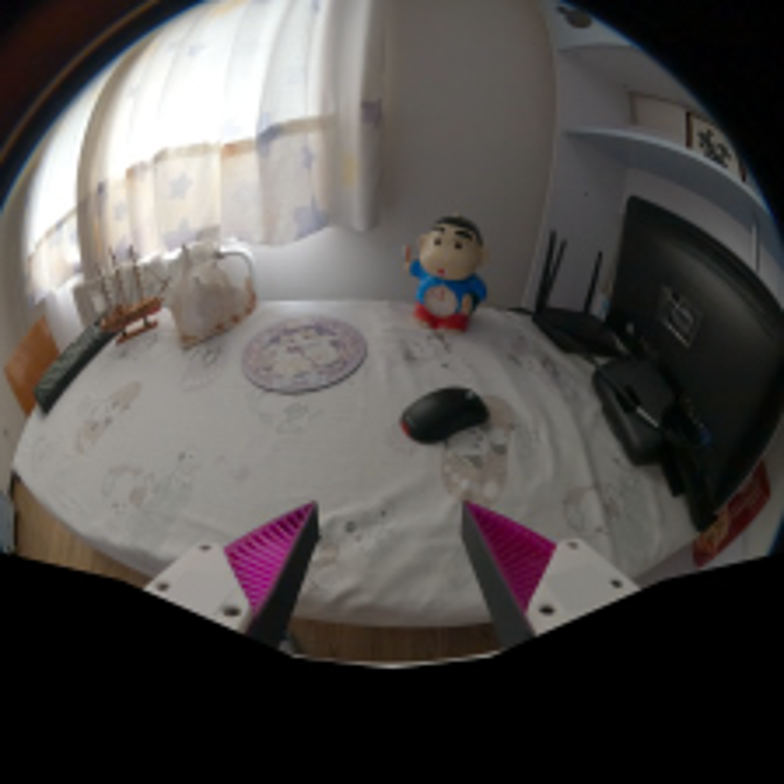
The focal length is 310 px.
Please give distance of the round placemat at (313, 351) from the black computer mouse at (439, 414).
25.2 cm.

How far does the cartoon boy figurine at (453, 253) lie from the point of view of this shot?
47.3 cm.

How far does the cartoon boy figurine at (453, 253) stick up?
20.6 cm.

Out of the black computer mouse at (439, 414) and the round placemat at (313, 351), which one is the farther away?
The round placemat.

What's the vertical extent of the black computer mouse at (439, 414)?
3.2 cm.

